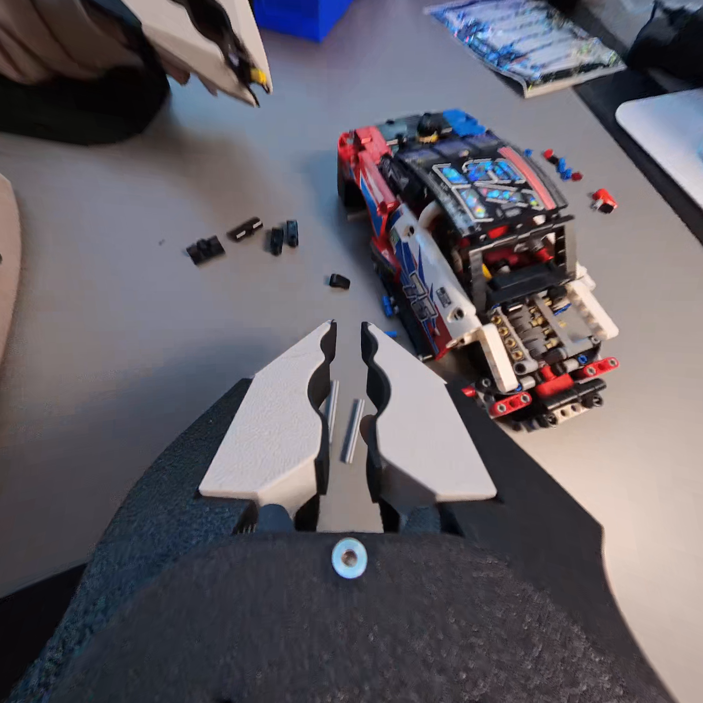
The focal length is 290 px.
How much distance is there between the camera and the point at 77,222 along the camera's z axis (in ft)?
0.759

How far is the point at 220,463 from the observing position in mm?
69

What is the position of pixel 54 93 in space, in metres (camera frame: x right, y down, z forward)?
(-0.260, -0.225, 0.258)

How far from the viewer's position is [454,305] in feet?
0.553

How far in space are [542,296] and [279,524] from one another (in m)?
0.195

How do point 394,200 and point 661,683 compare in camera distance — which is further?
point 394,200

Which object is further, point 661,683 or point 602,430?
point 602,430

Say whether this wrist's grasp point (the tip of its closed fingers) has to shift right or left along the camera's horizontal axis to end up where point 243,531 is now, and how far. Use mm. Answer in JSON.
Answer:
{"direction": "left", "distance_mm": 22}

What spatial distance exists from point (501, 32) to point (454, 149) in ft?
1.090

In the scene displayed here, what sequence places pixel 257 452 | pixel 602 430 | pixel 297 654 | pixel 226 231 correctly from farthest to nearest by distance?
pixel 226 231 > pixel 602 430 > pixel 257 452 > pixel 297 654

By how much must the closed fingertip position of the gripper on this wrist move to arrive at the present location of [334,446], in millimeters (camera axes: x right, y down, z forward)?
(-10, 73, 29)

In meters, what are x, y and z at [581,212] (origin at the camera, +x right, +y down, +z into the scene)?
(0.205, -0.124, 0.262)

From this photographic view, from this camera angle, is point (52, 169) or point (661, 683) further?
point (52, 169)

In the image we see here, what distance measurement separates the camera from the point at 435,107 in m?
0.306

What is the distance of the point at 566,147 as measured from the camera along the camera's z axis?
0.963ft

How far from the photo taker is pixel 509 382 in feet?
0.535

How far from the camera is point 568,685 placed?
3.8 centimetres

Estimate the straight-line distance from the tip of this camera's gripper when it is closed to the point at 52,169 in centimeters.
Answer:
30.4

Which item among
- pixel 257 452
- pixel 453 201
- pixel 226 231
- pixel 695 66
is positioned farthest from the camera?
pixel 695 66

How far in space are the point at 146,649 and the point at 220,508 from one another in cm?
2.2

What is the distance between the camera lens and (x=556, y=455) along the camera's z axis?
186mm

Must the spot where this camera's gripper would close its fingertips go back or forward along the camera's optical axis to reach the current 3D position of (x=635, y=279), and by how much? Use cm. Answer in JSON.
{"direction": "forward", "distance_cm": 8.6}

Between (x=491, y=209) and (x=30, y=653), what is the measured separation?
0.300m

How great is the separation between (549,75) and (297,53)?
0.280 meters

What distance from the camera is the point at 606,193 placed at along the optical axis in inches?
10.25

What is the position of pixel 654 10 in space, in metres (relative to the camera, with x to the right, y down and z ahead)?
(0.359, -0.404, 0.350)

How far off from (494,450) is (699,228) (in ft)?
1.183
